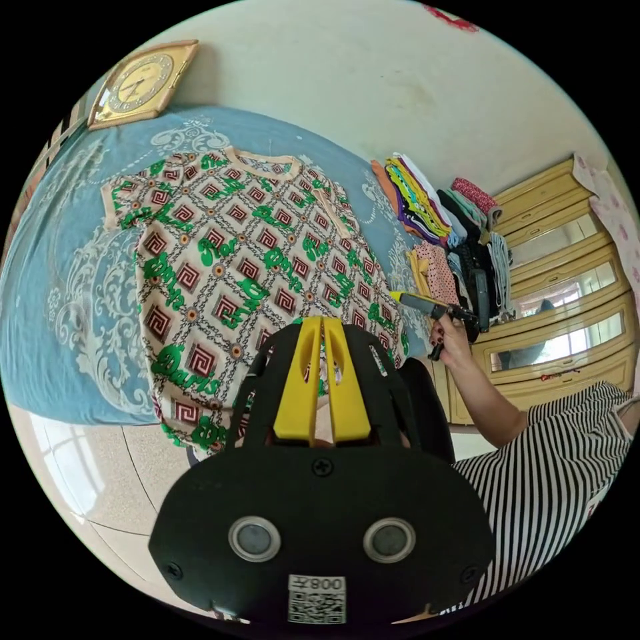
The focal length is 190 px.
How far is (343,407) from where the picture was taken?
70 mm

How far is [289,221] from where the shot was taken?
1.295 feet

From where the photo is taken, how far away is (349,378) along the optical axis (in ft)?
0.27

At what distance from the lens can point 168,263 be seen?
0.772 ft

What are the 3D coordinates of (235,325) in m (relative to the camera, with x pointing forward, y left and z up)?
(0.277, 0.135, -0.001)

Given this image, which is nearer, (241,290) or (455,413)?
(241,290)

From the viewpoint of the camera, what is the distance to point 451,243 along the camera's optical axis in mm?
963

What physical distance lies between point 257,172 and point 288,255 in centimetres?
27.2

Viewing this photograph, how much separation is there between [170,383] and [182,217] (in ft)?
0.95

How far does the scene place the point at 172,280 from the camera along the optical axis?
23.6 centimetres

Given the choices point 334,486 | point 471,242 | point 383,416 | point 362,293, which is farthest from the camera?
point 471,242

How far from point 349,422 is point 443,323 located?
0.34 metres

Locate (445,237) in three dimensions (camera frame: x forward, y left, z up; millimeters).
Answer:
(853, -702, 498)

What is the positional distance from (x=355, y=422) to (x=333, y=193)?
640 mm

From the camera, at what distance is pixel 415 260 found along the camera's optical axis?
657 millimetres

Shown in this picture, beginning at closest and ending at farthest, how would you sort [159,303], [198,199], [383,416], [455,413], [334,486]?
[334,486]
[383,416]
[159,303]
[198,199]
[455,413]

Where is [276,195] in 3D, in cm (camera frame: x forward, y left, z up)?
(39.3, 11.3, 32.4)

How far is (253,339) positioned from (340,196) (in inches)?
21.13

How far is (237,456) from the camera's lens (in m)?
0.05

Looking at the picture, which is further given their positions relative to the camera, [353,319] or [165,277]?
[353,319]

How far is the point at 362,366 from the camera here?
0.09m

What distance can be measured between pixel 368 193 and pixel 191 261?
72.7cm

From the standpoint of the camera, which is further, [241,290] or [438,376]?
[438,376]
